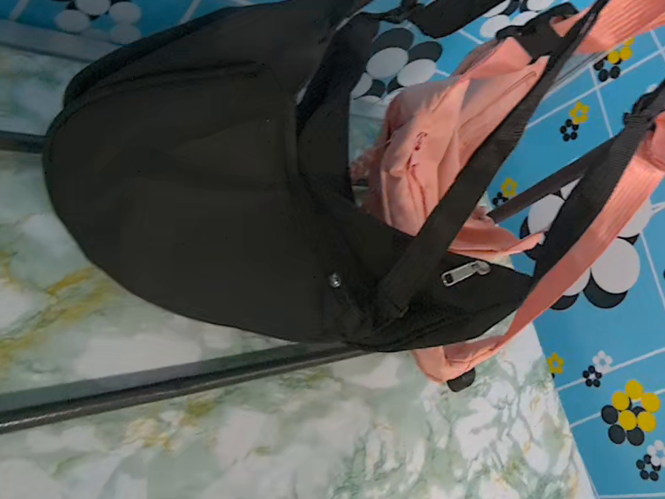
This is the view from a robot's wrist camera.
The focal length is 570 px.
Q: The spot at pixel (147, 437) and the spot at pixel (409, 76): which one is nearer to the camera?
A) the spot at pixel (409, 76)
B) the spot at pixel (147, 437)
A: B
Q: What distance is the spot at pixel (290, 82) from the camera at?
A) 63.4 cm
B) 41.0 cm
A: B
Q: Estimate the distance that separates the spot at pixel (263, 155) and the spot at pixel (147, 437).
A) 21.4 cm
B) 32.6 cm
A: A
